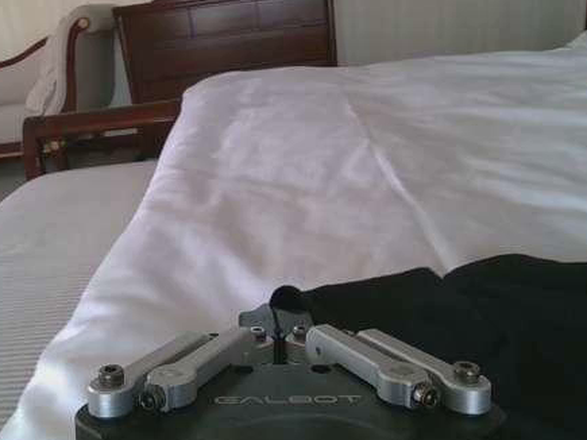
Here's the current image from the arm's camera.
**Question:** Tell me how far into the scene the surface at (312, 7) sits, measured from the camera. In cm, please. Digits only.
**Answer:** 275.1

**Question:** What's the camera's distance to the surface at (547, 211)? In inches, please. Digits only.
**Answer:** 19.0

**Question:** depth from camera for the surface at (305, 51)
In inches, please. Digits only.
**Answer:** 111.7

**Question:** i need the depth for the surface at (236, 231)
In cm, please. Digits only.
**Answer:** 49.0

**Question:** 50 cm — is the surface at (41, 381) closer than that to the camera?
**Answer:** yes

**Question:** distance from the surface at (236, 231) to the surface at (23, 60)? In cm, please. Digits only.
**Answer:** 316.7

